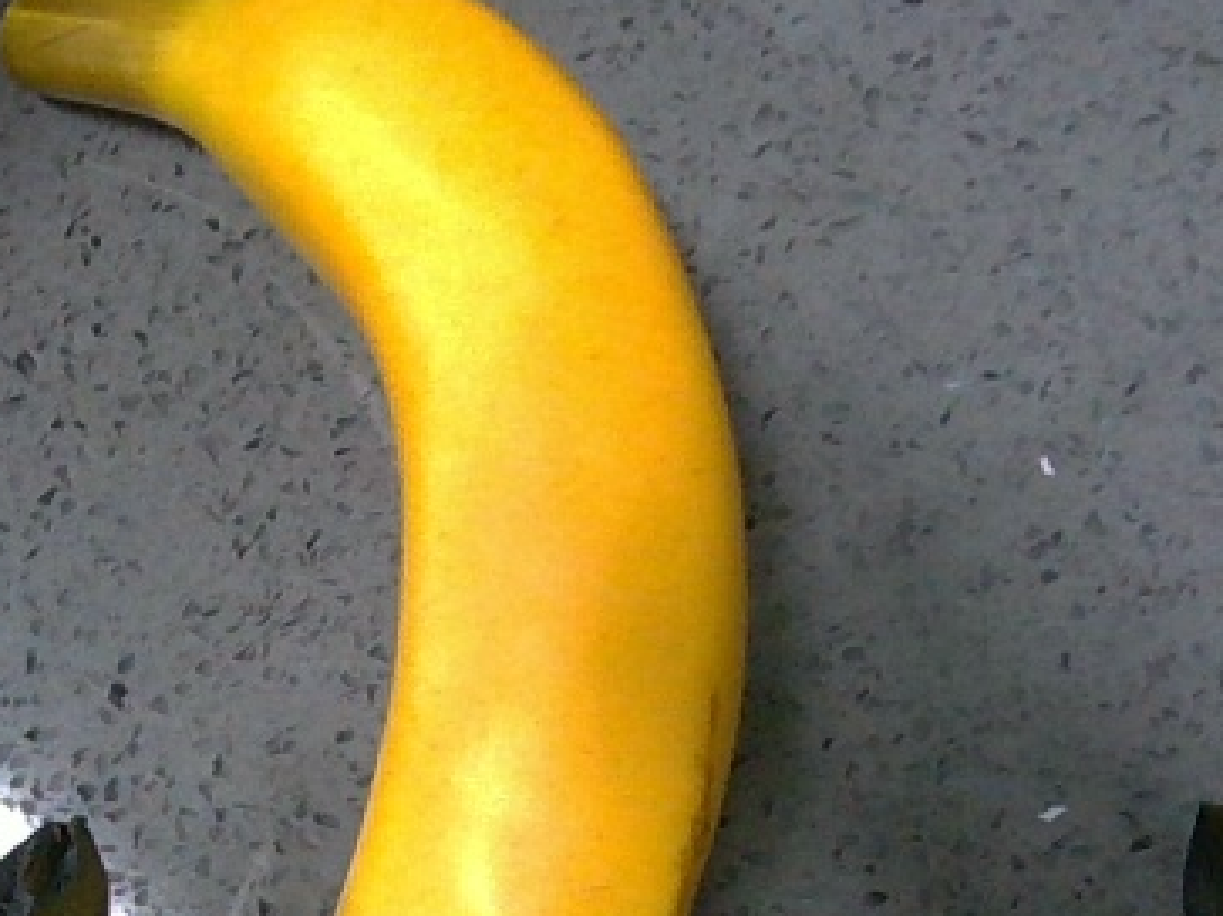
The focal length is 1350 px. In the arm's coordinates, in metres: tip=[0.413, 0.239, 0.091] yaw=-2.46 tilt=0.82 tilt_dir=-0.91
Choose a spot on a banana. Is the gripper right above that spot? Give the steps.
Banana: pixel (534, 567)
Where the gripper would land: (570, 868)
Error right in the picture ≈ -0.004 m
Error up in the picture ≈ 0.029 m
Picture right, in the arm's axes = (cos(yaw), sin(yaw)) = (cos(-2.46), sin(-2.46)) = (-0.777, -0.630)
Picture up, in the arm's axes = (-sin(yaw), cos(yaw)) = (0.630, -0.777)
Move = error right · picture right + error up · picture up = -0.004 · (-0.777, -0.630) + 0.029 · (0.630, -0.777) = (0.021, -0.020) m
Target = tip + move = (0.413, 0.239) + (0.021, -0.020) = (0.434, 0.219) m
Distance to move = √(0.021² + (-0.020)²) = 0.029 m
Lined up (within 0.02 m)? 0.029 ≥ 0.02, so no
